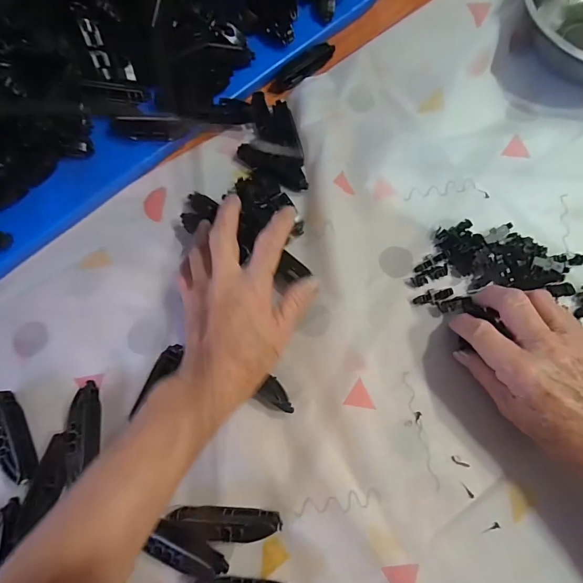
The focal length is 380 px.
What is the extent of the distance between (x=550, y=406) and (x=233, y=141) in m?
0.366

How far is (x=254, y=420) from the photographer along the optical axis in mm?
322

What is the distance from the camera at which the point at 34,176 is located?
0.364 metres

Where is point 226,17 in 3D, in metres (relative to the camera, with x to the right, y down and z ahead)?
(-0.067, -0.285, 0.397)

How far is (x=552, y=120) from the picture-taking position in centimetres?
39.5

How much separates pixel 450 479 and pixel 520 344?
0.119 meters

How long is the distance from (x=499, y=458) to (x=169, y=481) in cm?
25.1

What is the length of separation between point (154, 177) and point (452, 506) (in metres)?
0.400

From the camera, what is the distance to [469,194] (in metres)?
0.373

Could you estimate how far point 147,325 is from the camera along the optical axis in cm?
34.8

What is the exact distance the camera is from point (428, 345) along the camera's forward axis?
33.6 cm

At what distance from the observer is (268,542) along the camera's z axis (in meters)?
0.295

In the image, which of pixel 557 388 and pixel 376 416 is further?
pixel 376 416

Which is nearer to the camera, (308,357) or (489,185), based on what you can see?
(308,357)

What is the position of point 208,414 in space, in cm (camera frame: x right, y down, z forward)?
(-5.5, 8.1, 25.3)

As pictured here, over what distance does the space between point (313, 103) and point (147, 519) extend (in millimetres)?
384

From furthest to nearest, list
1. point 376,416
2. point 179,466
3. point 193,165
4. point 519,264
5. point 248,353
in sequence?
1. point 193,165
2. point 519,264
3. point 376,416
4. point 248,353
5. point 179,466

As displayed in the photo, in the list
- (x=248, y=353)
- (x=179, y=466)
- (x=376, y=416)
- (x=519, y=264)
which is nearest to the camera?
(x=179, y=466)

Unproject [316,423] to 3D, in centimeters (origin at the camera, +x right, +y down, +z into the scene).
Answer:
(2.1, 10.8, 31.1)

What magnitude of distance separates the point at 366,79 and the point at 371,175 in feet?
0.369

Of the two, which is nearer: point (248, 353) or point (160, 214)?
point (248, 353)

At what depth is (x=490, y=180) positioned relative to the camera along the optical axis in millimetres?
375

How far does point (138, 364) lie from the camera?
0.334 m
